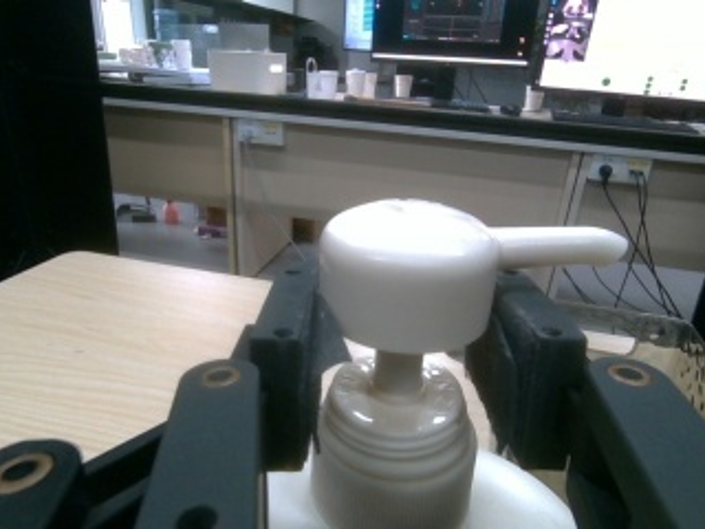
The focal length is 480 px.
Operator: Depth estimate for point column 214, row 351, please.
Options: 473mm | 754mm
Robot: 473mm
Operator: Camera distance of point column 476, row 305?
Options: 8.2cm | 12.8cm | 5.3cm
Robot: 8.2cm
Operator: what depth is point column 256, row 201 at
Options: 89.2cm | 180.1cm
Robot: 180.1cm
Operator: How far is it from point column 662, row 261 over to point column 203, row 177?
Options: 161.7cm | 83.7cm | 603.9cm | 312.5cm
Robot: 161.7cm
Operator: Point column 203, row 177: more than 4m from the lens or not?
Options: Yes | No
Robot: No
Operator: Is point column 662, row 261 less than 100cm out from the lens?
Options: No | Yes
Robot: No
